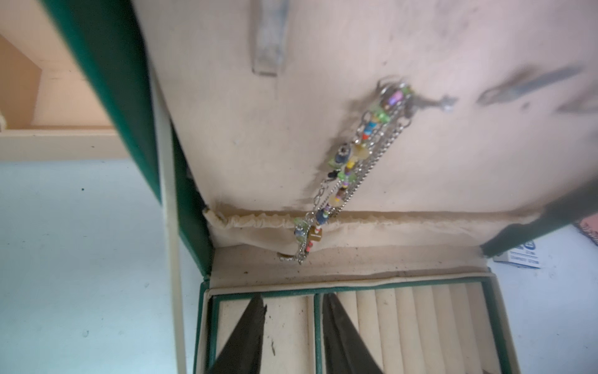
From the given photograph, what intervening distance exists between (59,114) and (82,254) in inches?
4.07

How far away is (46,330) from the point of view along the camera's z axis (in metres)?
0.151

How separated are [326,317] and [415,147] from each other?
7.7cm

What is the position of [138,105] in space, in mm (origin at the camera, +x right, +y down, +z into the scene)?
(-38, -18, 51)

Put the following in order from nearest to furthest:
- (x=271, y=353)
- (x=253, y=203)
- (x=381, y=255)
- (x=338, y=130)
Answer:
(x=338, y=130) → (x=253, y=203) → (x=271, y=353) → (x=381, y=255)

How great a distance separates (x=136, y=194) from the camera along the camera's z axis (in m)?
0.185

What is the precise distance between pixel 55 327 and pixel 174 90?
0.693ft

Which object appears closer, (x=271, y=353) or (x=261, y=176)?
(x=261, y=176)

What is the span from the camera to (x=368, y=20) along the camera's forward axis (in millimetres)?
50

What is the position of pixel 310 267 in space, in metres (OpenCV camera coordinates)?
(0.011, 0.056, 0.150)

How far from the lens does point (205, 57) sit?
0.165 ft

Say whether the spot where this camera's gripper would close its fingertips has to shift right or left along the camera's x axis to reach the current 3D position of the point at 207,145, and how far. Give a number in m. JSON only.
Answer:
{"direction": "left", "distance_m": 0.030}

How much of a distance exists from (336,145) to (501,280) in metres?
0.301

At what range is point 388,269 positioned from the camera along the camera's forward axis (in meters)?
0.159

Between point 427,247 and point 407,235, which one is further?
point 427,247

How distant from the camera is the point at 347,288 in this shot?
14.7 cm

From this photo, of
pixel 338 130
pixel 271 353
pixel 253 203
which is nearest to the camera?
pixel 338 130

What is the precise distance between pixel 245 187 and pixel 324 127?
0.044 meters

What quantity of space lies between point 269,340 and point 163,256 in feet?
0.357

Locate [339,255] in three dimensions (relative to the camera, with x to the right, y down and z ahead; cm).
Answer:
(3.4, 5.1, 15.9)

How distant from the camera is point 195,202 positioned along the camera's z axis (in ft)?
0.309

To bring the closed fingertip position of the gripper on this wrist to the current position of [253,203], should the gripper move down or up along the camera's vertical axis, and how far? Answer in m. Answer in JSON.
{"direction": "up", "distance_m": 0.041}

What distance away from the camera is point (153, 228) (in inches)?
7.15

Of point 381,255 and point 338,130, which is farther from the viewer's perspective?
point 381,255

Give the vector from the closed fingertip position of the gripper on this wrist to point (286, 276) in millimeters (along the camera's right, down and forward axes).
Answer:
(-6, 9, 49)

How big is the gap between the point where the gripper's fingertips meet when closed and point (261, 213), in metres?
0.045

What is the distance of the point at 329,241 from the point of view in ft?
0.458
